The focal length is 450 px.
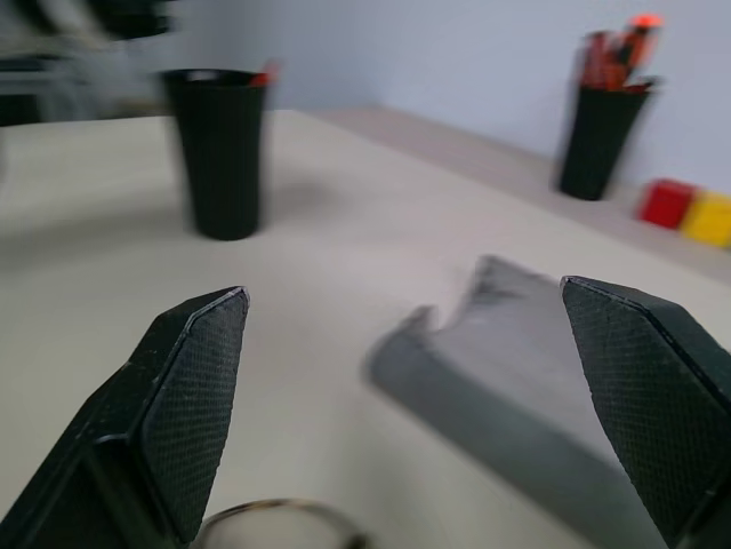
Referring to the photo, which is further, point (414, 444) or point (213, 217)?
point (213, 217)

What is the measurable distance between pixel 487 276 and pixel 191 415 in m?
0.287

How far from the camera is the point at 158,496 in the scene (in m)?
0.060

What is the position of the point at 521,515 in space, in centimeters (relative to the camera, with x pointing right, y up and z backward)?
(6.4, -9.6, -17.9)

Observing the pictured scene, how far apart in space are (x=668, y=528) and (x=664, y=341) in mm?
27

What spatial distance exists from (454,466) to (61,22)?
11.73 inches

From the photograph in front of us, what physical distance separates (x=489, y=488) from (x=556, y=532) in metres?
0.029

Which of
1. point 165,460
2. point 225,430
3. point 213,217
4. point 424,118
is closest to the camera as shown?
point 165,460

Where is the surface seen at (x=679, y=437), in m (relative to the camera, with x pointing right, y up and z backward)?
(0.045, -0.023, -0.063)

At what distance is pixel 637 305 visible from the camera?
7.5cm

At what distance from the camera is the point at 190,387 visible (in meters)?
0.069

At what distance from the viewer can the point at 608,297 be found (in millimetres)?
82

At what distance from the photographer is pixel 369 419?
0.715ft

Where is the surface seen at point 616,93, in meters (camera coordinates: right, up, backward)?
(0.257, 0.182, -0.449)

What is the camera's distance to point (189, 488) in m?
0.067

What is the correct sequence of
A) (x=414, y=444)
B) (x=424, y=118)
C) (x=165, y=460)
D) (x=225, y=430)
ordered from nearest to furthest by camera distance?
(x=165, y=460) → (x=225, y=430) → (x=414, y=444) → (x=424, y=118)

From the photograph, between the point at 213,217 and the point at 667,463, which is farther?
the point at 213,217

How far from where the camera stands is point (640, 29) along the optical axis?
45.3 cm

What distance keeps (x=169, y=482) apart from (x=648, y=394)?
2.87 inches

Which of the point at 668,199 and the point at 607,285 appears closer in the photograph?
the point at 607,285

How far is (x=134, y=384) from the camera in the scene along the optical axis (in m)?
0.062

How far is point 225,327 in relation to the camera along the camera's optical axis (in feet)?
0.287

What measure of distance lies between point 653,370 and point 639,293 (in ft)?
0.057
